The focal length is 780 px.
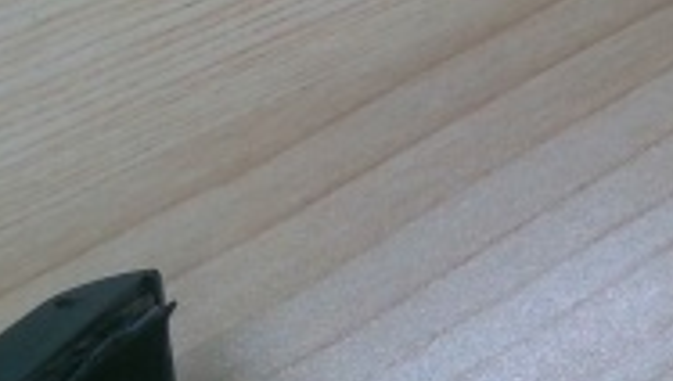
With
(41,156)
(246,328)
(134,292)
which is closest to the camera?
(134,292)

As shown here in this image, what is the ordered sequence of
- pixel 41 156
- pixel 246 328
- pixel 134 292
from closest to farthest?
pixel 134 292 → pixel 246 328 → pixel 41 156

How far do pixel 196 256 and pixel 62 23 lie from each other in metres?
0.05

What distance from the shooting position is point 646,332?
100mm

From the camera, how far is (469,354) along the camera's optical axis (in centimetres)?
10.2

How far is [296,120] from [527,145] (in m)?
0.04

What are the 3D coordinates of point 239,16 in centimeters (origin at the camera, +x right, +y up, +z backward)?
(-1.5, 2.9, -13.9)

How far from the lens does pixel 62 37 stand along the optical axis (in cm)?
14.2

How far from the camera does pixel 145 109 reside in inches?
5.17

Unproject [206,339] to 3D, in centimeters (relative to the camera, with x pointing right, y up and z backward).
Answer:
(-1.7, -2.1, -10.9)

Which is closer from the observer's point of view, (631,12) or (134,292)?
(134,292)

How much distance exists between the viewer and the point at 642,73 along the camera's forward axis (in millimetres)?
121

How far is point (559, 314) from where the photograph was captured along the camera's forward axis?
4.05 inches

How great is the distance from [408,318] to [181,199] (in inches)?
1.54

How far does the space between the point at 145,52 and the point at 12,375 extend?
0.08 m

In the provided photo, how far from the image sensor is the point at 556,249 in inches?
4.26

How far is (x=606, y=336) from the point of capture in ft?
0.33

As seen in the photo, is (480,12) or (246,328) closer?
(246,328)

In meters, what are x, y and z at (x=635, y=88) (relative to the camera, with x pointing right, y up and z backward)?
(0.048, 0.016, -0.120)

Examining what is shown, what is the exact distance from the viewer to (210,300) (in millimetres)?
112

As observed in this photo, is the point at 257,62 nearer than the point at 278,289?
No

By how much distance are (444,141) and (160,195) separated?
4.3 cm

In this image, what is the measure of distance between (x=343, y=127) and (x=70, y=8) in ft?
0.18
